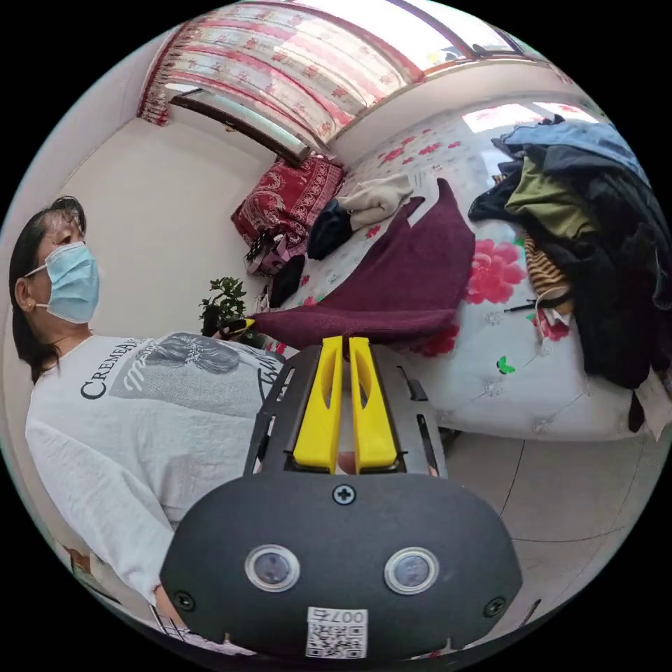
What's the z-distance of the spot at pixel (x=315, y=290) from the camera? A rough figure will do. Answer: 37 inches
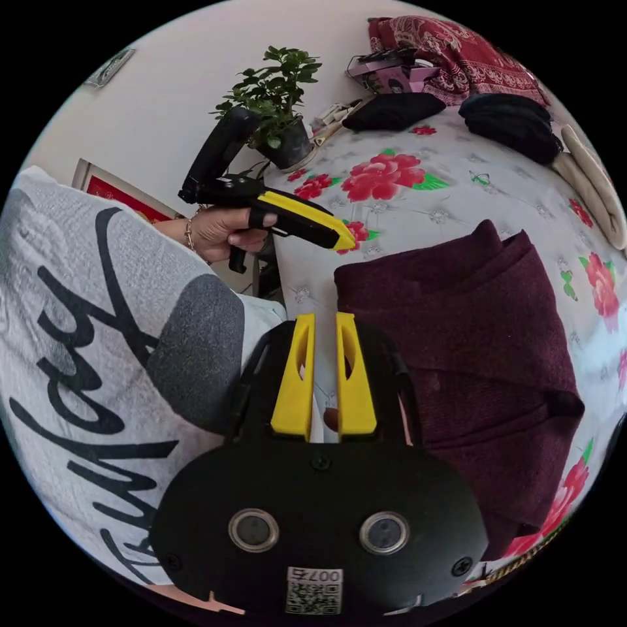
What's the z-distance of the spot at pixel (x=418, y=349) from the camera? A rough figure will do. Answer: 7 inches
